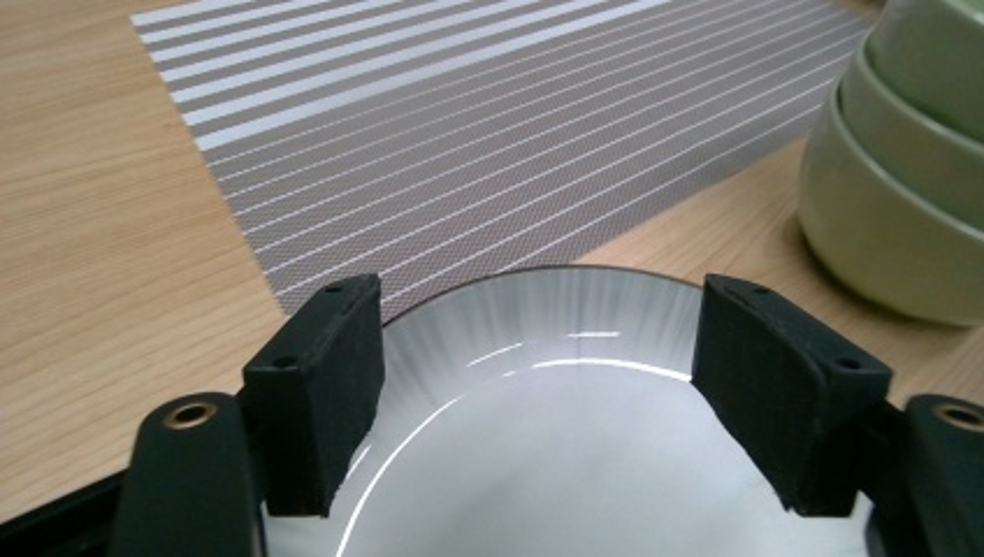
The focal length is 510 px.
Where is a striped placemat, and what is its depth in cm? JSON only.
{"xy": [442, 140], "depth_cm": 33.8}
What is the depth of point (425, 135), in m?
0.338
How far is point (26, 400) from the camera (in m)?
0.156
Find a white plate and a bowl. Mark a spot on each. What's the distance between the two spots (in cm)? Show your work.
White plate: pixel (548, 449), depth ≈ 18.4 cm
Bowl: pixel (934, 279), depth ≈ 20.9 cm
Offset across the image ≈ 17.6 cm
Depth offset = 20.9 − 18.4 = 2.5 cm
Total distance = √(offset across the image² + depth offset²) = √(17.6² + 2.5²) = 17.8 cm
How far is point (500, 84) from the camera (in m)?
0.372
